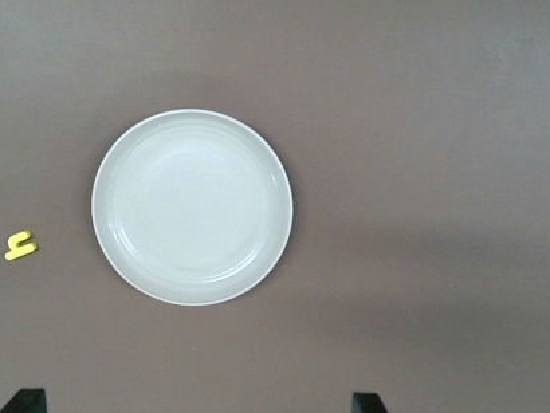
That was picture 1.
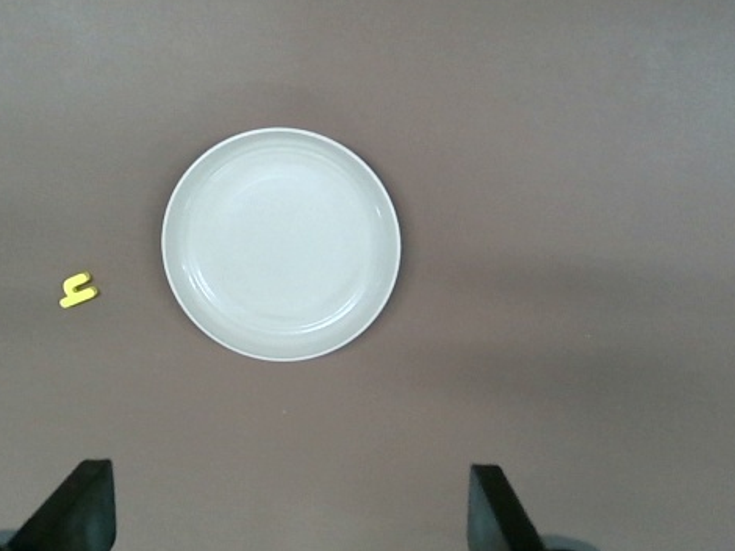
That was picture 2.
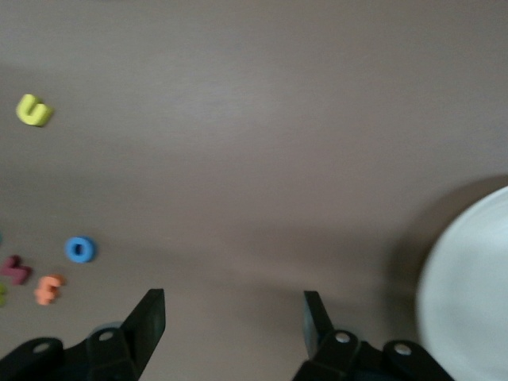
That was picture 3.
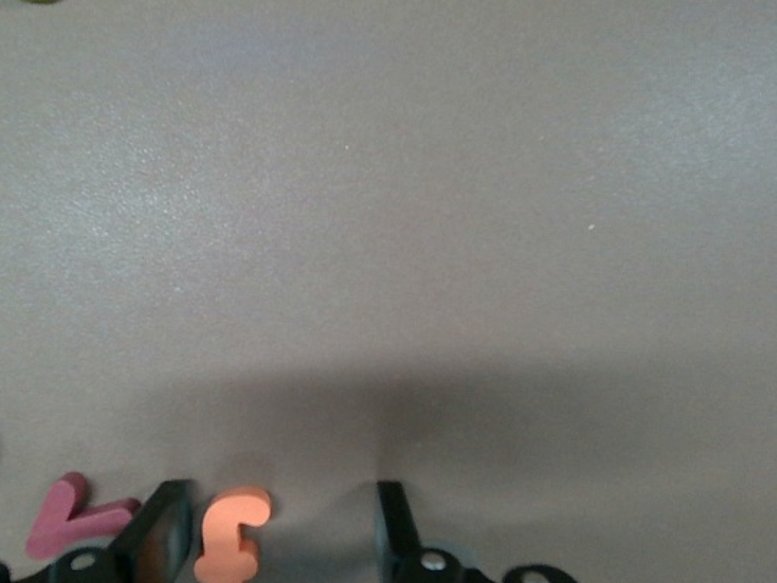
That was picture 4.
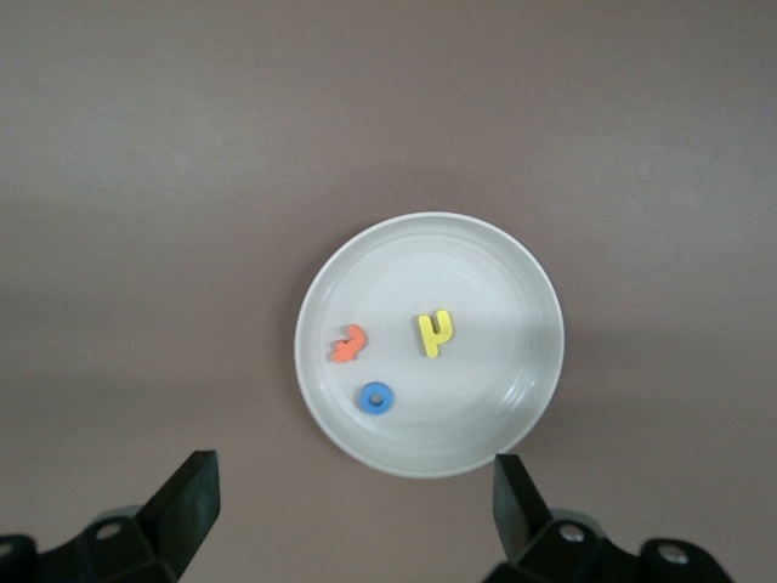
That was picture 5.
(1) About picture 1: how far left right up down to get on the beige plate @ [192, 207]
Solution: 3.2 cm left and 2.5 cm up
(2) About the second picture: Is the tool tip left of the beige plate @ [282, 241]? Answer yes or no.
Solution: no
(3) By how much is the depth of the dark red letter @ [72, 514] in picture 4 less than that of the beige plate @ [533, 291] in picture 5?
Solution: 20.6 cm
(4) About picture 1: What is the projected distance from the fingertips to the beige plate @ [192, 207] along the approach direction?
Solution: 37.4 cm
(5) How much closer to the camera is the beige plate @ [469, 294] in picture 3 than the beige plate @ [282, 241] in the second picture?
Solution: 27.9 cm
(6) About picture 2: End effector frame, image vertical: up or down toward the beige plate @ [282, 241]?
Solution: up
